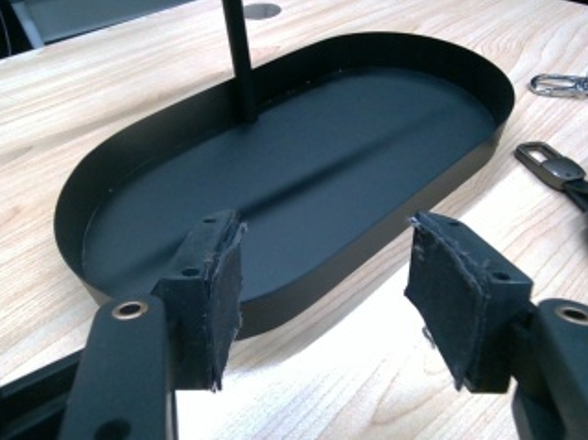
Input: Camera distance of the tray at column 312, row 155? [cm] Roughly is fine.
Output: 26 cm from the camera.
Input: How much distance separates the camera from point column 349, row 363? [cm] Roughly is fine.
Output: 17 cm, roughly.
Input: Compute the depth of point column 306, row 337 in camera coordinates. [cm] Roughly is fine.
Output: Somewhere near 18 cm.
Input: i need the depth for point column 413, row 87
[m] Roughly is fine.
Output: Estimated at 0.32 m.
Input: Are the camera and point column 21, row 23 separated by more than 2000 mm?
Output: no
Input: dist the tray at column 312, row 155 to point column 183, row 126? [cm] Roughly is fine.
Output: 9 cm
